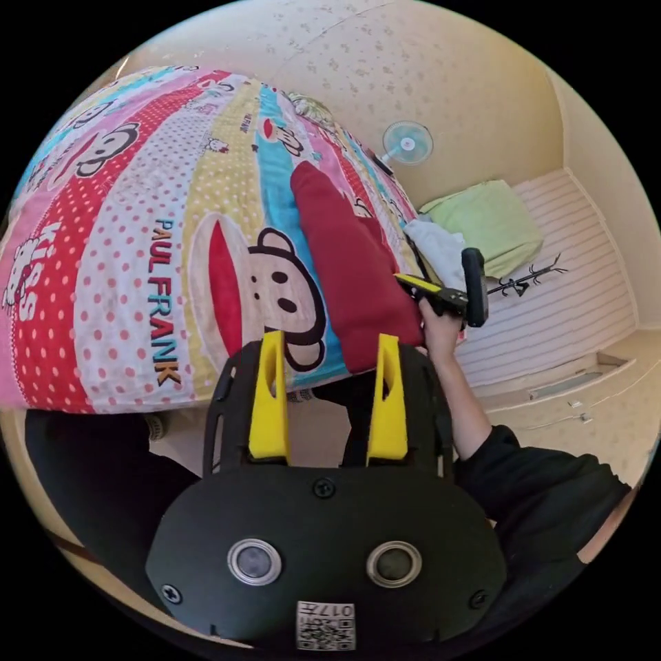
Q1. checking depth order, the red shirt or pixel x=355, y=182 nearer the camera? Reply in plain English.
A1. The red shirt.

